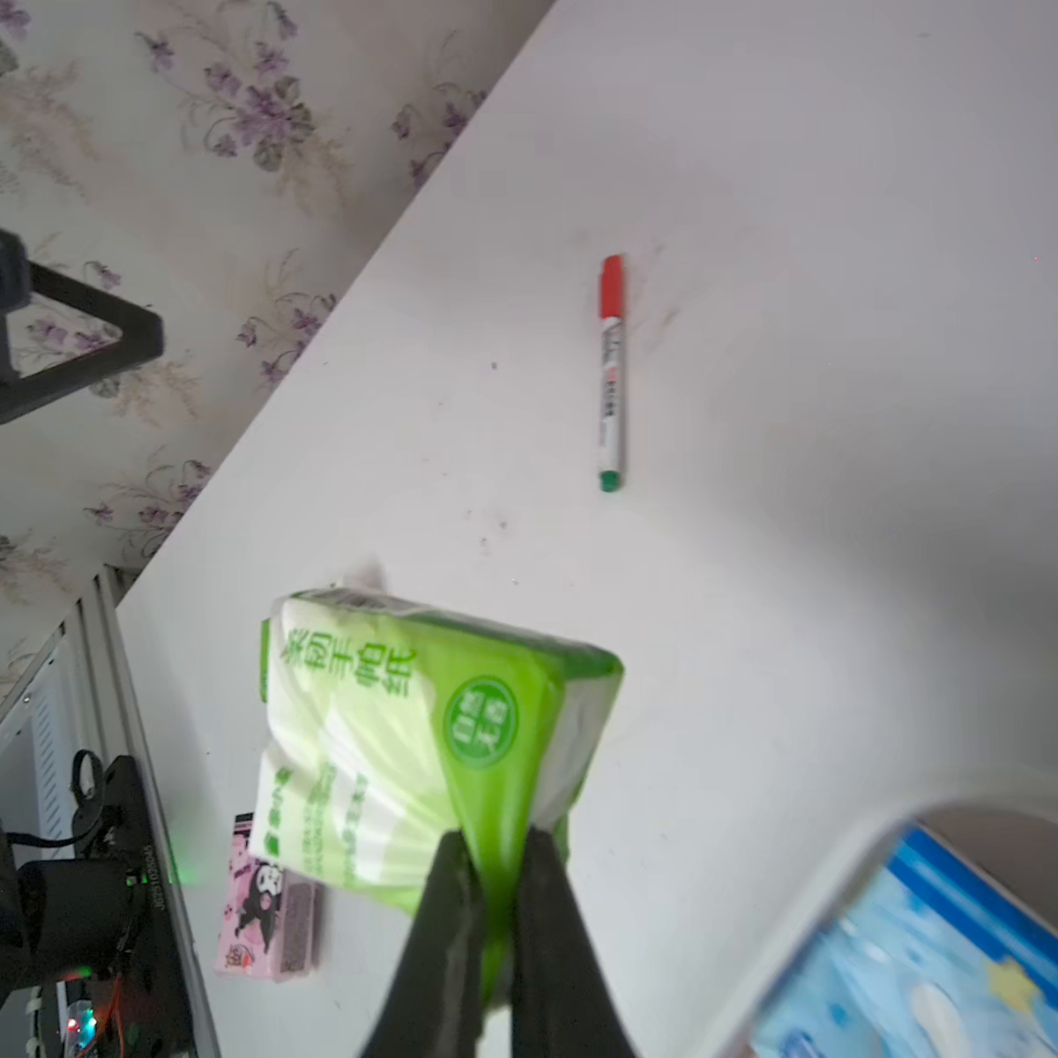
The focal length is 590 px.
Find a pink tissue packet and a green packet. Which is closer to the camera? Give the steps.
Pink tissue packet: at (270, 894), depth ≈ 29.8 cm
Green packet: at (435, 718), depth ≈ 9.3 cm
Compare the depths: 9.3 < 29.8
Closer to the camera: green packet
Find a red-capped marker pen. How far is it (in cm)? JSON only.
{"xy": [611, 266], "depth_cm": 34.6}
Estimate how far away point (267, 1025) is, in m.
0.306
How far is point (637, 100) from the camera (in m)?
0.390
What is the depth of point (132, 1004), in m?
0.345
